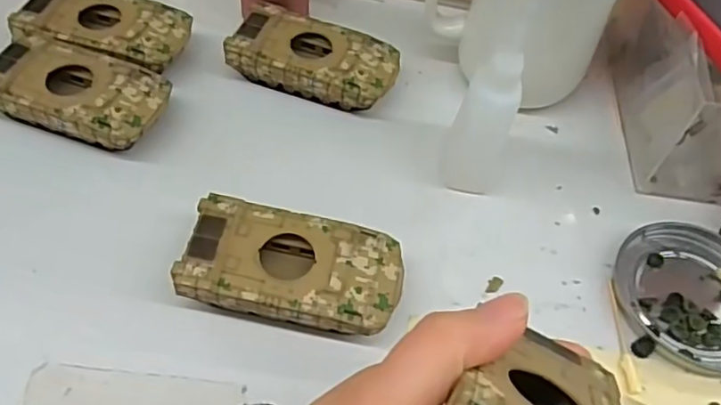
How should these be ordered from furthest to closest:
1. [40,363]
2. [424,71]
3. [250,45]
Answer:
[424,71]
[250,45]
[40,363]

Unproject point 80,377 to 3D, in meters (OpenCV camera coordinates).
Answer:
(-0.119, 0.074, 0.259)

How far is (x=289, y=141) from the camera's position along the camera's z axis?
1.158 feet

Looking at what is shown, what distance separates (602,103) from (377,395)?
297 millimetres

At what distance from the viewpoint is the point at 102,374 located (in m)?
0.262

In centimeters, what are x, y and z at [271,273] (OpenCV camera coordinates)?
(-3.9, 3.1, 27.1)

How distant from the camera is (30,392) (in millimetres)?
252

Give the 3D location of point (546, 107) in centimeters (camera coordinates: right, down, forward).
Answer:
(11.4, -5.9, 38.5)

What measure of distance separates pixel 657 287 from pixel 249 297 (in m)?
0.201

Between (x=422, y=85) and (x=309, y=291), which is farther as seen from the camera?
(x=422, y=85)

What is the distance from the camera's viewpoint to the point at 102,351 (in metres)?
0.269

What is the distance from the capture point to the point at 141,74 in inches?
13.22

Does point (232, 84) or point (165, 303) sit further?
point (232, 84)

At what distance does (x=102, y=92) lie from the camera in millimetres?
323

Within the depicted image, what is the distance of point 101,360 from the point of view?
0.266m

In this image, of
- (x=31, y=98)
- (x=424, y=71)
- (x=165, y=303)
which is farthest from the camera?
(x=424, y=71)

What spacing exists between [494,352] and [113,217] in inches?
8.55

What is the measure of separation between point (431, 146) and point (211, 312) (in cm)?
15.6

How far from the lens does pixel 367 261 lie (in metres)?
0.282

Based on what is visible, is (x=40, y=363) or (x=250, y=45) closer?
(x=40, y=363)

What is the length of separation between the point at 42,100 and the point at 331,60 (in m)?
0.156

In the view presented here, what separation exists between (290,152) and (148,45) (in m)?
0.103

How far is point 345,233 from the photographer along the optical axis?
0.288 m
